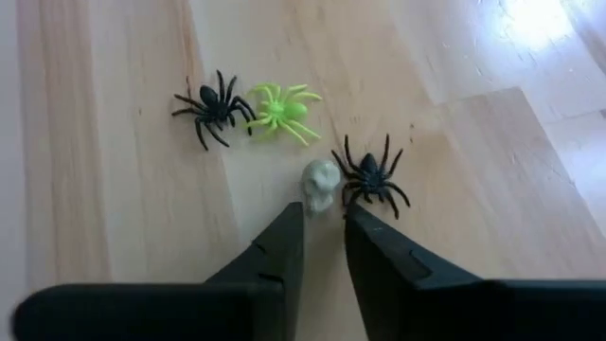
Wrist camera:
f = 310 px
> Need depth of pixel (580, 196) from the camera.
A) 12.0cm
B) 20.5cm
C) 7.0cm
A)
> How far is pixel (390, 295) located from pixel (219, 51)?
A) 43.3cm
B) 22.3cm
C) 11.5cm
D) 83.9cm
C)
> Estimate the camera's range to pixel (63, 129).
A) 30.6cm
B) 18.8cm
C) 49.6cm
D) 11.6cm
D)
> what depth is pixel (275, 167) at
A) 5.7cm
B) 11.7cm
B)
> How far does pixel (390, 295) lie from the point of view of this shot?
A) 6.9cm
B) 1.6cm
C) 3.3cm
A)
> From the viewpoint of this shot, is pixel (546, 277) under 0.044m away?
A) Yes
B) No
B)
